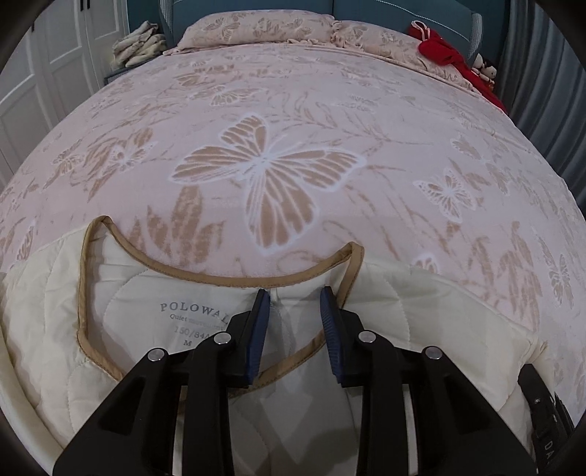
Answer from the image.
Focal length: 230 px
**Question:** Of the surface at (257, 269) and the pink butterfly-patterned blanket at (293, 128), which has the smaller depth?
**Answer:** the surface at (257, 269)

**Question:** Judging from the image, how far is the cream quilted jacket at (421, 318) from the pink butterfly-patterned blanket at (293, 128) (cm)? Roughly is fine. Write numbers in words.
**Answer:** twenty centimetres

**Question:** From the camera, how far is the surface at (418, 339) (cm)? Roughly is fine. Write numbers in words.
**Answer:** ten centimetres

**Question:** Give me the depth of the cream quilted jacket at (421, 318). I need it in cm. Roughly is fine. Write numbers in words.
**Answer:** ten centimetres

**Question:** Tell me how far into the scene the surface at (423, 242) sits, measured from the camera. I need it in cm. Roughly is fine. Write numbers in words.
**Answer:** fourteen centimetres

**Question:** the surface at (189, 163) or the surface at (389, 251) nearer to camera
**Answer:** the surface at (389, 251)

**Question:** I want to know how far the surface at (397, 249) is from the surface at (257, 269). I need it in cm. Roughly is fine. Write numbers in words.
**Answer:** nine centimetres

**Question:** The surface at (397, 249) — depth (cm)? Roughly is fine. Write numbers in words.
**Answer:** thirteen centimetres

